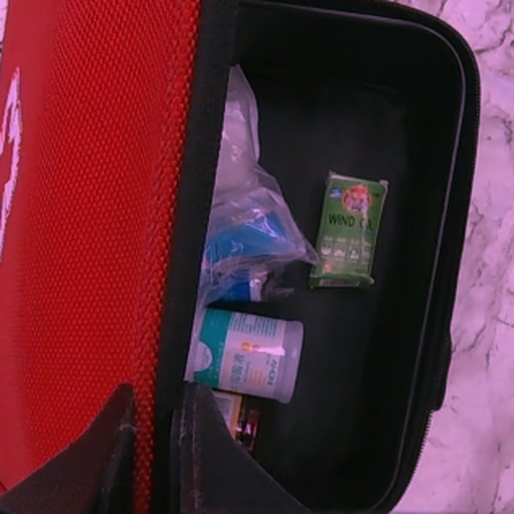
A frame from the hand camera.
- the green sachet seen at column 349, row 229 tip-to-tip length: 5.9 cm
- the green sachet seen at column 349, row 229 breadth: 3.2 cm
